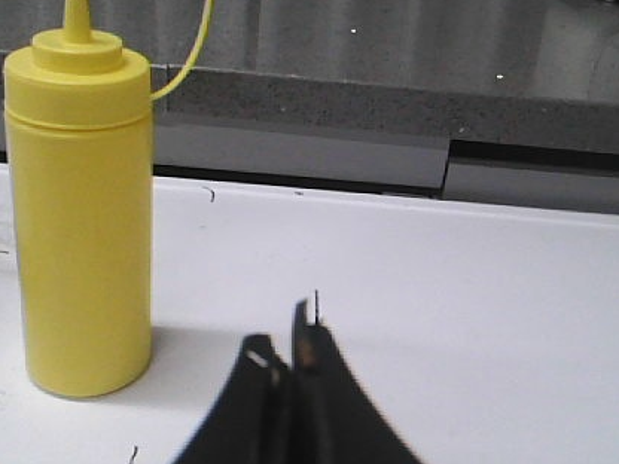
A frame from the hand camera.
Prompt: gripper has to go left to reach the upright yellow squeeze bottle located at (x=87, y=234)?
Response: yes

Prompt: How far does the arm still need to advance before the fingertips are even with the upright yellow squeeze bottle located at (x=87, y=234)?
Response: 0.197 metres

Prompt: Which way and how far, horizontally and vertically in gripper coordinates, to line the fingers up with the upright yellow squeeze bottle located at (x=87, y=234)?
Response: left 0.087 metres, then down 0.062 metres

